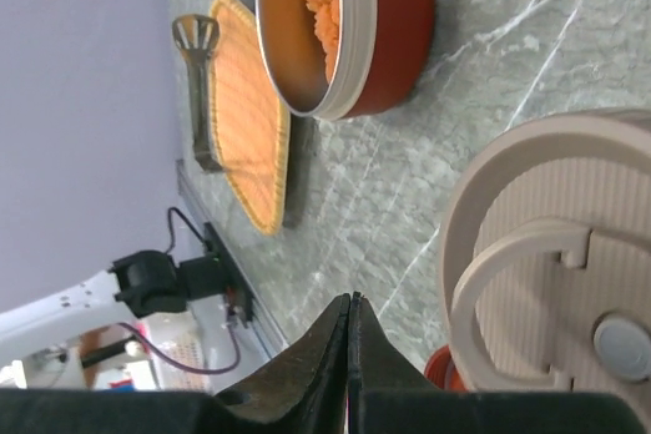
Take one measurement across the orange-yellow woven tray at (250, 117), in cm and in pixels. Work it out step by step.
Actual span ≈ 20.5 cm
Opposite edges: (243, 5), (257, 227)
Span in the image = √((257 − 243)² + (227 − 5)²) = 222 px
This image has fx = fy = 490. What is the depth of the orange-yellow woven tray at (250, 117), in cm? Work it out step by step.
Depth = focal length × actual span ÷ span in the image = 490 × 20.5 ÷ 222 = 45.2 cm
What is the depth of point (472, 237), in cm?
17.6
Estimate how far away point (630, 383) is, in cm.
12.5
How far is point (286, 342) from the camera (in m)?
0.580
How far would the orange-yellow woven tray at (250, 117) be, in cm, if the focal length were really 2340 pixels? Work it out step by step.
Depth = focal length × actual span ÷ span in the image = 2340 × 20.5 ÷ 222 = 216.1 cm
